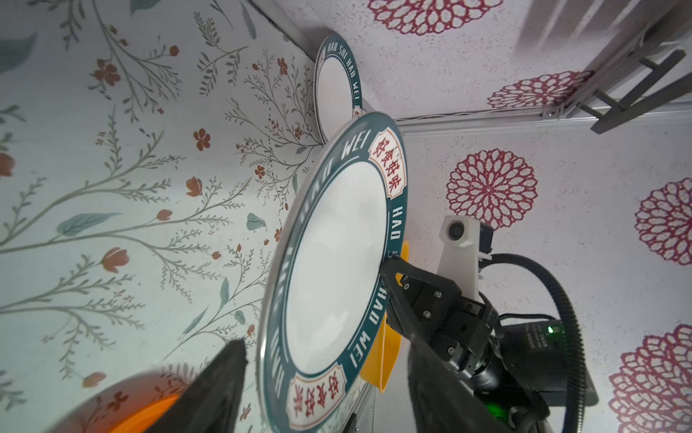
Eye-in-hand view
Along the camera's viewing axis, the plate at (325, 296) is 150 millimetres out.
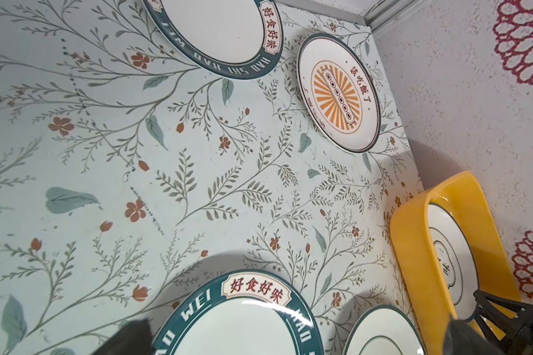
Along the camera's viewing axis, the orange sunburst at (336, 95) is 474 millimetres out.
